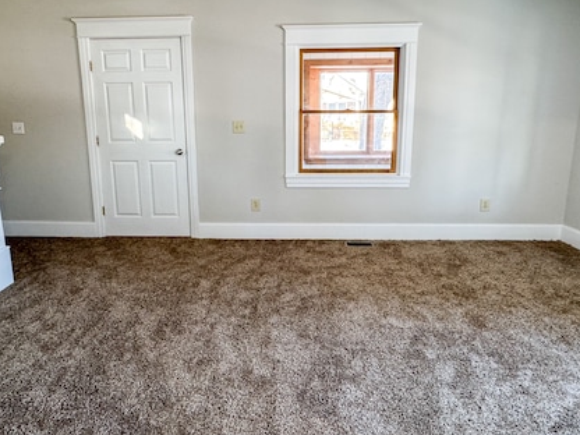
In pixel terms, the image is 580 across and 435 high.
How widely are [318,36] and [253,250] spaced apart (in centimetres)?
203

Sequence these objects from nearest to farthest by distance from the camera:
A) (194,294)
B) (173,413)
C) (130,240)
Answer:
(173,413) < (194,294) < (130,240)

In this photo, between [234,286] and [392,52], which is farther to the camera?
[392,52]

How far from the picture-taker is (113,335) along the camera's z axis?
2048 mm

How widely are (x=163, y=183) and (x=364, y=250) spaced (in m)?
2.06

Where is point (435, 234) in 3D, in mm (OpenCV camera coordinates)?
(1416, 134, 3530)

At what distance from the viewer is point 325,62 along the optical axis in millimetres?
3226

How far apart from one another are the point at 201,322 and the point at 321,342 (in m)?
0.72

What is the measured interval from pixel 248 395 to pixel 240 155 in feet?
7.28

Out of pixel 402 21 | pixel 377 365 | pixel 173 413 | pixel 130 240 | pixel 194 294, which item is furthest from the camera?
pixel 130 240

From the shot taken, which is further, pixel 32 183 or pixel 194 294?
pixel 32 183

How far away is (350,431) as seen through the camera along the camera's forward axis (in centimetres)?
150

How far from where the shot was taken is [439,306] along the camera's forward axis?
94.6 inches

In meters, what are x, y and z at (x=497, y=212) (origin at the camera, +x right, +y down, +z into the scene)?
(1.99, -0.08, 3.48)

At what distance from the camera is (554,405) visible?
65.1 inches

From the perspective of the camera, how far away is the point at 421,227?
3.52m

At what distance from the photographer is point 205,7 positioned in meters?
2.95

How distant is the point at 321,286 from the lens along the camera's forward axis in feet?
8.66

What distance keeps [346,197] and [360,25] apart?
1594 millimetres

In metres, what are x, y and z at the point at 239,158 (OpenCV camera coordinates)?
(-0.51, -0.61, 3.36)

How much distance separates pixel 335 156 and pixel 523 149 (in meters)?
1.74

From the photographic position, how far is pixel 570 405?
5.43 feet

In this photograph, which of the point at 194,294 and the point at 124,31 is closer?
the point at 194,294
